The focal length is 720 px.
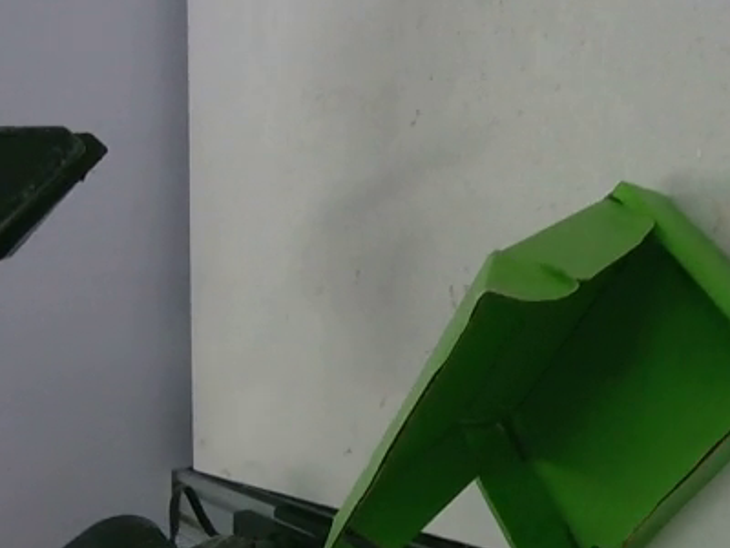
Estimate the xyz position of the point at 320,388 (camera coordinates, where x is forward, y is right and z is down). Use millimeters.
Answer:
(467, -28, 74)

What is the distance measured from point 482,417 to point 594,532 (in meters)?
0.06

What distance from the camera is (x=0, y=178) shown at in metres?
0.29

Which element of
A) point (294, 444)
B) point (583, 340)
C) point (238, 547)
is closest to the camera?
point (238, 547)

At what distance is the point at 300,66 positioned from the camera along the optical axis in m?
0.51

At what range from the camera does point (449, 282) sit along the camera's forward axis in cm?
34.6

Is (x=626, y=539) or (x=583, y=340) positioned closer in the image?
(x=626, y=539)

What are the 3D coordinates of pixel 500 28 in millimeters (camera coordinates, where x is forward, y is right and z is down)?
(317, 61, -109)

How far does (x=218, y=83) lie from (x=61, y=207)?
7.86 inches

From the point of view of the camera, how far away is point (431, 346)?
360 millimetres

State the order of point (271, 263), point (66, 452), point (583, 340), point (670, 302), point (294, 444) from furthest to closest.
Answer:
point (66, 452)
point (271, 263)
point (294, 444)
point (583, 340)
point (670, 302)

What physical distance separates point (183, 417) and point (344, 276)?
37.8 cm

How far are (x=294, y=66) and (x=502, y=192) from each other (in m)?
0.26

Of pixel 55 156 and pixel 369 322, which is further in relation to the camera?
pixel 369 322

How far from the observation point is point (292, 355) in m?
0.51

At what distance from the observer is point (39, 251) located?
704 millimetres

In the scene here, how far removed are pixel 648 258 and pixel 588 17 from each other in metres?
0.10

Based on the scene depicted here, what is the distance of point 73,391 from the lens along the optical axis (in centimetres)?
70.2

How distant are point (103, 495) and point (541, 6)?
2.014 ft

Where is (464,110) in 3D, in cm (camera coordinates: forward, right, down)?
(33.9, 4.7, -7.7)

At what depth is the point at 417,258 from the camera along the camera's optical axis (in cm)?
37.3

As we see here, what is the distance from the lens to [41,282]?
2.302 ft

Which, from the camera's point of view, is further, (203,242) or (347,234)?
(203,242)
